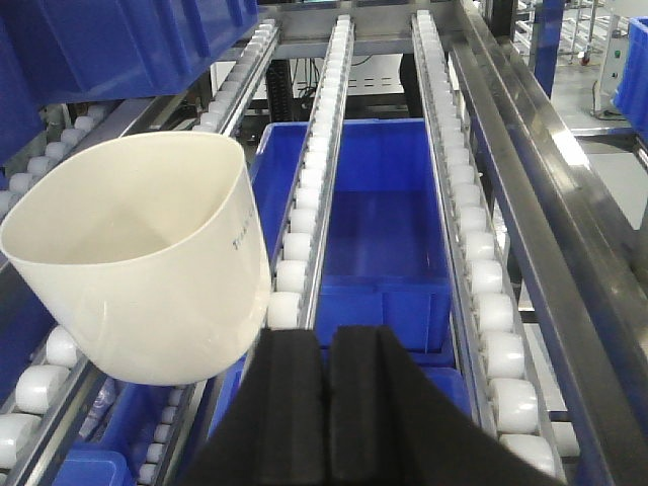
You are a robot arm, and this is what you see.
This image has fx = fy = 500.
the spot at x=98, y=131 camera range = 56.6 cm.
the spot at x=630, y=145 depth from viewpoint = 103.7 cm.
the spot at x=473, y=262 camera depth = 39.7 cm.
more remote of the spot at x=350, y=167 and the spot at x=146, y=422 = The spot at x=350, y=167.
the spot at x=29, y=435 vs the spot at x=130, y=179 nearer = The spot at x=29, y=435.
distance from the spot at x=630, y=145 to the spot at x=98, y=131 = 99.4 cm.
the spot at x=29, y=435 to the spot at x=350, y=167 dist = 83.6 cm.
